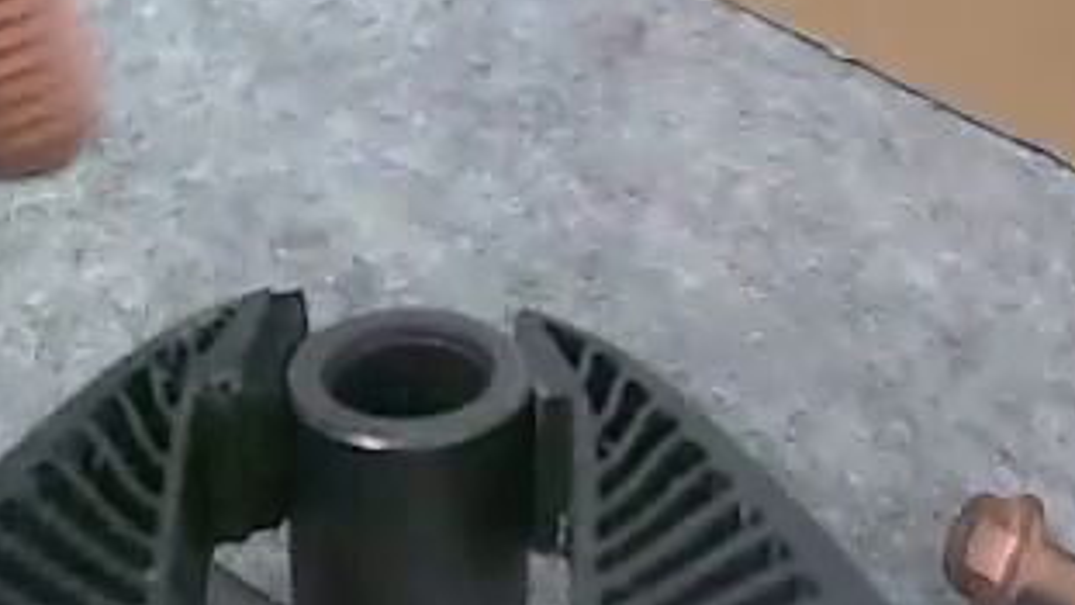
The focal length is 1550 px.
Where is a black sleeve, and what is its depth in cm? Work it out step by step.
Pixel: (402, 551)
Endpoints: (288, 565), (527, 565)
Span in pixels = 527 − 288 = 239 px
True span ≈ 1.9 cm
Depth = focal length × true span / span in pixels = 1550 × 1.9 / 239 = 12.3 cm
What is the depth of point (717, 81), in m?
0.317
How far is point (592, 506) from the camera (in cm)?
10.7
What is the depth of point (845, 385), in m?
0.277
